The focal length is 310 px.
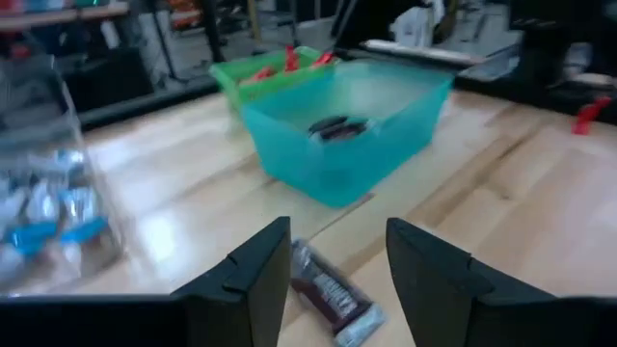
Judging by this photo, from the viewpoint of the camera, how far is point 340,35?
236mm

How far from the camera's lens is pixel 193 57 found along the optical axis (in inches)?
148.42

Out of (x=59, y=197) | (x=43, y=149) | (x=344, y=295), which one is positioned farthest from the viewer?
(x=43, y=149)

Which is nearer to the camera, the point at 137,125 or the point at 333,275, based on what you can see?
the point at 333,275

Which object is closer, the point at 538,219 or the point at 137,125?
the point at 538,219

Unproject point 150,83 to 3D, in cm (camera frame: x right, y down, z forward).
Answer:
(-134.1, -77.6, 259.2)

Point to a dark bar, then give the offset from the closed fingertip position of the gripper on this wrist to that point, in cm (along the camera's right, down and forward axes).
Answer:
(333, 298), offset (0.2, 5.2, 7.1)

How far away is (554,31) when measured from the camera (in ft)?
1.189

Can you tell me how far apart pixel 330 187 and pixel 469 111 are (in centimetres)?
25.9

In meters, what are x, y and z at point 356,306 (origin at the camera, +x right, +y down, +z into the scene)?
(0.026, 0.074, 0.177)

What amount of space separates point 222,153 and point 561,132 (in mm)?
376

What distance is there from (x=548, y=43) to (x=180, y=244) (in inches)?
18.19

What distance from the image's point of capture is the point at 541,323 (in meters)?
0.044

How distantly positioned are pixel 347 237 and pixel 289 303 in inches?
2.62

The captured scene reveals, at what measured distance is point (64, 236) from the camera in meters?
0.225

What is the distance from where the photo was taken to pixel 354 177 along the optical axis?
24.7 centimetres

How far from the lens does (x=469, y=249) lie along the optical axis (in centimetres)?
21.6

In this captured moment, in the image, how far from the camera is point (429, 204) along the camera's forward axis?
0.843 feet
